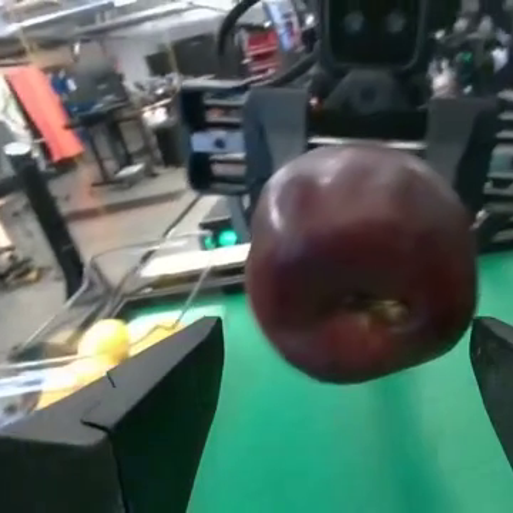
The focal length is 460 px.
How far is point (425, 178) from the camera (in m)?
0.10
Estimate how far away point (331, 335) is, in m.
0.11
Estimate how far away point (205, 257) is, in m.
0.75
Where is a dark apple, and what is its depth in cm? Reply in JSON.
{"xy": [359, 268], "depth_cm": 10.0}
